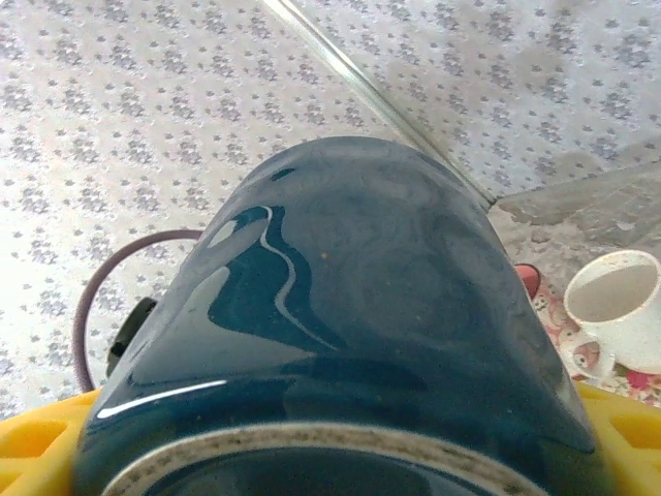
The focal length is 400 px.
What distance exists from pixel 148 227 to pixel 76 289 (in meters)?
0.15

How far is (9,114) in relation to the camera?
0.66m

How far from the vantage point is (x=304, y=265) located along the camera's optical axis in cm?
6.8

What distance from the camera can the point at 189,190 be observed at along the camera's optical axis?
74.9 centimetres

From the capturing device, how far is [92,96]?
70.5 cm

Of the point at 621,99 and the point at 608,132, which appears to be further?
the point at 608,132

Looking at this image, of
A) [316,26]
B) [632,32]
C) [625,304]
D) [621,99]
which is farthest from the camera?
[316,26]

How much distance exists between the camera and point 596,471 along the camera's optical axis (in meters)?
0.05

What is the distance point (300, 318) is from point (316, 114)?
32.67 inches

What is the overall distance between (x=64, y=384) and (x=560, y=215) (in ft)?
2.88

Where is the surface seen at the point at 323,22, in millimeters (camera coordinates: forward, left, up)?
(799, 16, 451)

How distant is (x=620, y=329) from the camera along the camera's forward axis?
35.6cm

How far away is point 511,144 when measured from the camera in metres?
0.76

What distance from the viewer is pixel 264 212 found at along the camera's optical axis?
0.08 meters

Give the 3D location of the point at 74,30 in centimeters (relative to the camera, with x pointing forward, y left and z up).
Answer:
(70.2, 45.2, 38.3)

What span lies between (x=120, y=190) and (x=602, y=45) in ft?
2.52

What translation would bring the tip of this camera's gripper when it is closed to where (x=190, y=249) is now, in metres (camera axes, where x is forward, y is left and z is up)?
(0.649, 0.261, 0.033)

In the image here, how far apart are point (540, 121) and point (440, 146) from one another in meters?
0.25

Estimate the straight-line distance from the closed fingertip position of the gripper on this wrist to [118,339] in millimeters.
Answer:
246

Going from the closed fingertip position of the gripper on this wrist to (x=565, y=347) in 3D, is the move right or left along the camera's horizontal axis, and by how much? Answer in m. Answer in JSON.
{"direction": "right", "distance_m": 0.230}

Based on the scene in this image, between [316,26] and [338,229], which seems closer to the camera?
[338,229]

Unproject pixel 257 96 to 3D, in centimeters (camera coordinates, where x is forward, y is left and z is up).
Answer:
(80.1, 14.8, 30.2)

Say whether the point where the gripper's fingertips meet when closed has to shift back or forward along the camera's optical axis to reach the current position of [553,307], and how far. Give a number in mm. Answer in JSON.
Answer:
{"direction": "forward", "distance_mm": 328}

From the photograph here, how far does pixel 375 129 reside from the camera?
2.875ft

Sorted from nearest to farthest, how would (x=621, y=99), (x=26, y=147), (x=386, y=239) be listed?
(x=386, y=239)
(x=621, y=99)
(x=26, y=147)

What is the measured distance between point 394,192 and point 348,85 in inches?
33.33

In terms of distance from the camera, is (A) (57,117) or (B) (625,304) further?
(A) (57,117)
